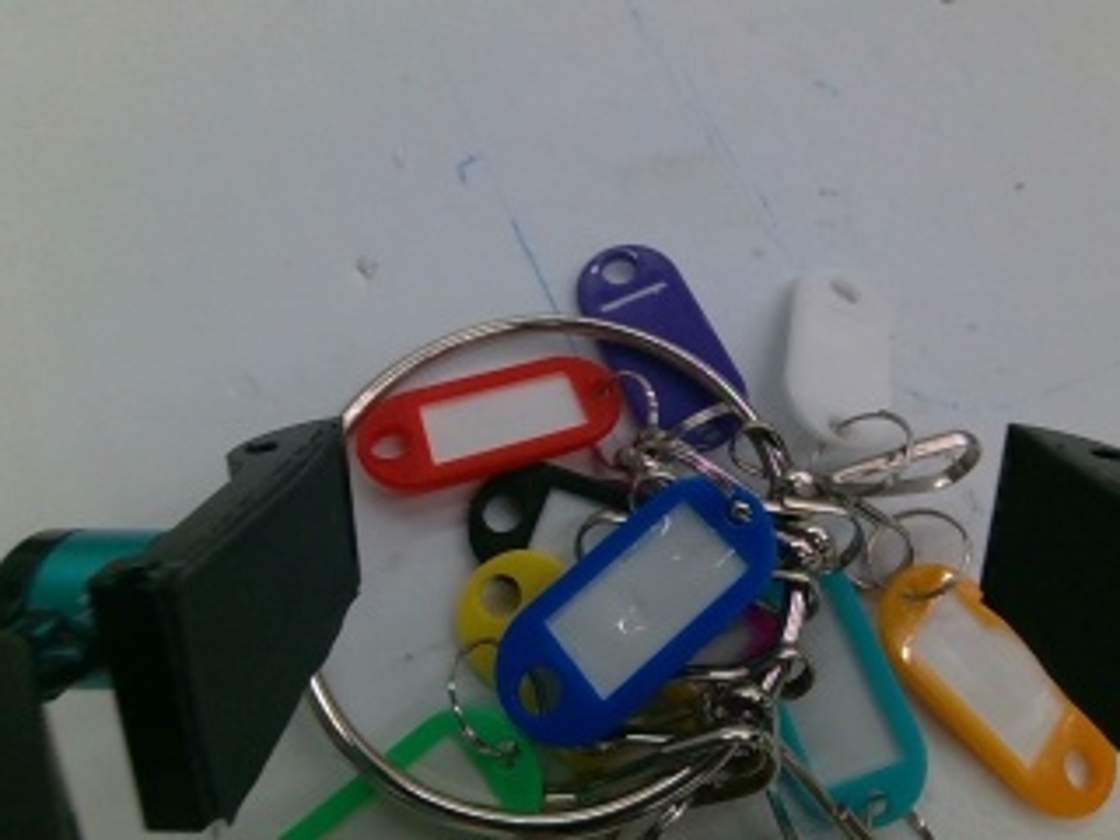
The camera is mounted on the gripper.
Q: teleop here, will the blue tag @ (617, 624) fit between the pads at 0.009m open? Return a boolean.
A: false
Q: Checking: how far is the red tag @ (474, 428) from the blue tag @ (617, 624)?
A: 0.046m
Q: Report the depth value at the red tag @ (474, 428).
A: 0.137m
